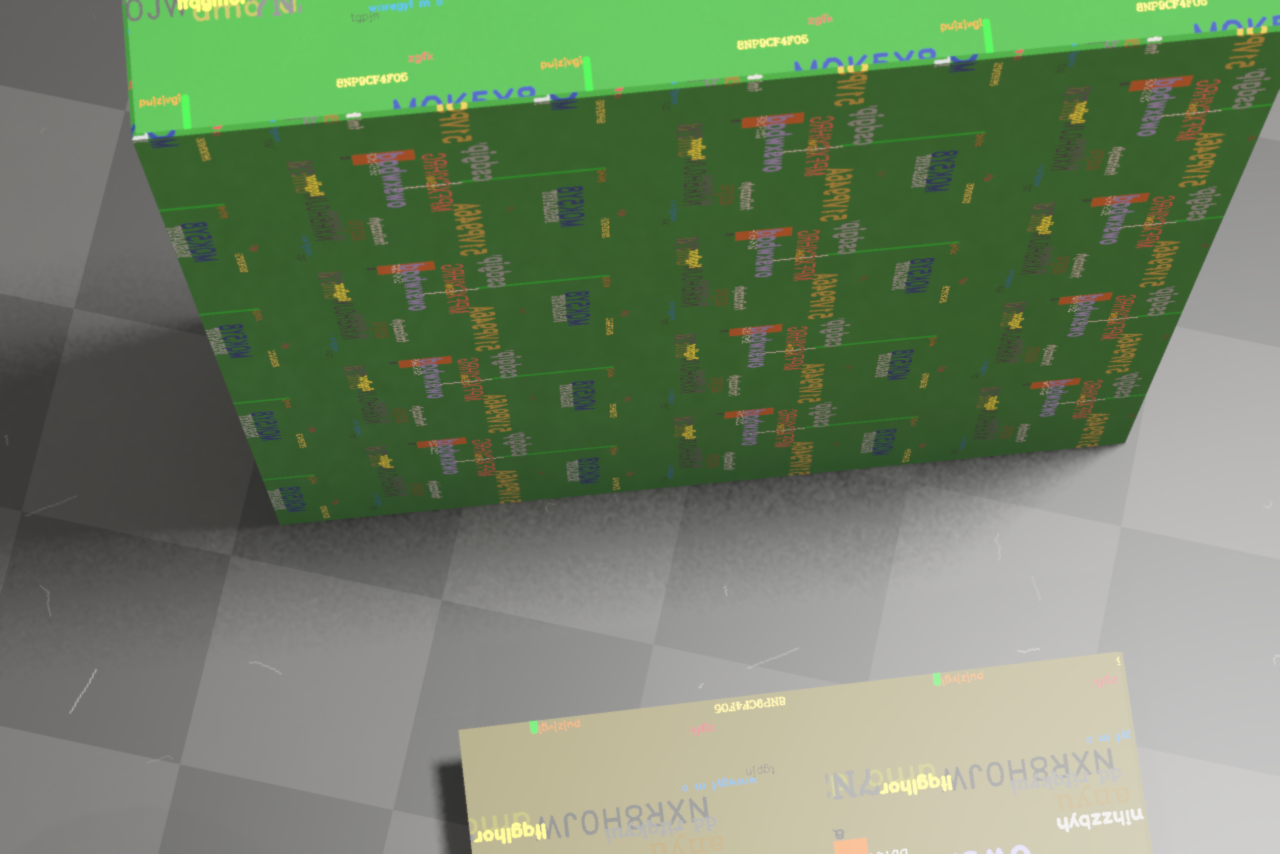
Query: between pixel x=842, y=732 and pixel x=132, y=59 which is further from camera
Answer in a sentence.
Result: Pixel x=842, y=732 is farther.
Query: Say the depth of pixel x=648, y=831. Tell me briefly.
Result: 0.922 m.
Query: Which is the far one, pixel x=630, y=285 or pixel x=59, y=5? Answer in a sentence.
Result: That would be pixel x=59, y=5.
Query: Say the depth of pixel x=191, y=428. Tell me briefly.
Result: About 0.973 m.
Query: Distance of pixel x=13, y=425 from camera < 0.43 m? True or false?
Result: False.
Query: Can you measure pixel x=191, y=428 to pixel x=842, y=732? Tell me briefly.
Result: Roughly 0.167 m.
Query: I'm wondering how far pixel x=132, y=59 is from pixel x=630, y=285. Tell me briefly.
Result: Best guess: 0.139 m.
